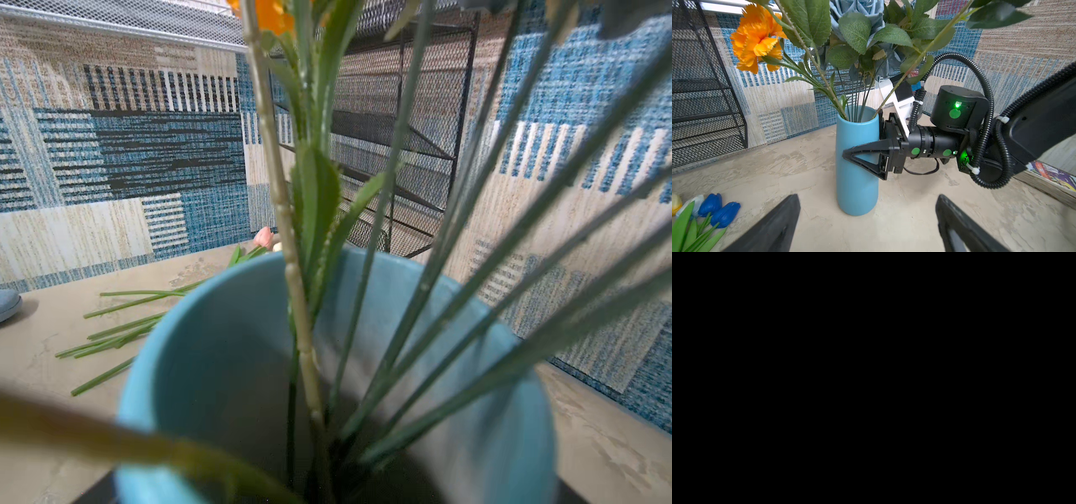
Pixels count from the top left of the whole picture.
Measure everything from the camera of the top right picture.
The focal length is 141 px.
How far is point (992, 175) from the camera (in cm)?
21.3
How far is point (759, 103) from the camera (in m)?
0.476
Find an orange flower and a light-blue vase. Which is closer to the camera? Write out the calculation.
Orange flower: pixel (757, 37), depth: about 15.9 cm
Light-blue vase: pixel (858, 191), depth: about 26.7 cm
Comparison: 15.9 < 26.7
Closer to the camera: orange flower
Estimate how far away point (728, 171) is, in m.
0.403
